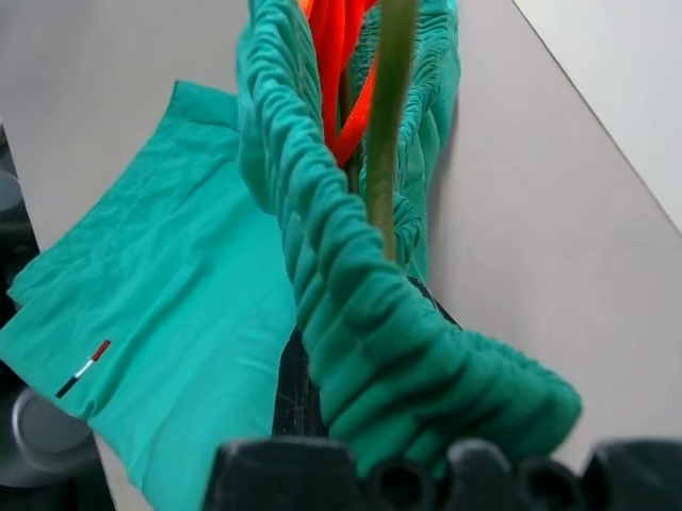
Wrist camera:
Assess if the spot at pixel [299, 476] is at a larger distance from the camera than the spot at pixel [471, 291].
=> nope
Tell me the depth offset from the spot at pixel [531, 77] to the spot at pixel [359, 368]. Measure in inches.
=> -9.0 in
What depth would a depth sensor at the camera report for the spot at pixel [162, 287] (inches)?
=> 10.0 in
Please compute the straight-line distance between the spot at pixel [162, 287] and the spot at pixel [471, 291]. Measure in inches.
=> 7.6 in
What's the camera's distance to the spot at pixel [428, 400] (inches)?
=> 3.2 in
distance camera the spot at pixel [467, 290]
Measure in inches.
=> 10.6 in
